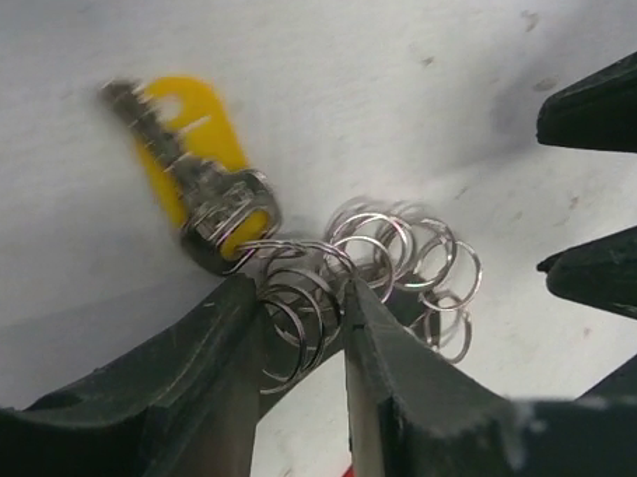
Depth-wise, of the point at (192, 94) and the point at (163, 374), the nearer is the point at (163, 374).
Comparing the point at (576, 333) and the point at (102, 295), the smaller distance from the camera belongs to the point at (102, 295).
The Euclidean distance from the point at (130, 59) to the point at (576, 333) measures 0.22m.
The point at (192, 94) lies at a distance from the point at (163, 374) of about 0.07m.
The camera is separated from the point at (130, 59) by 0.12m.
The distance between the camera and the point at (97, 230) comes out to 0.13m.
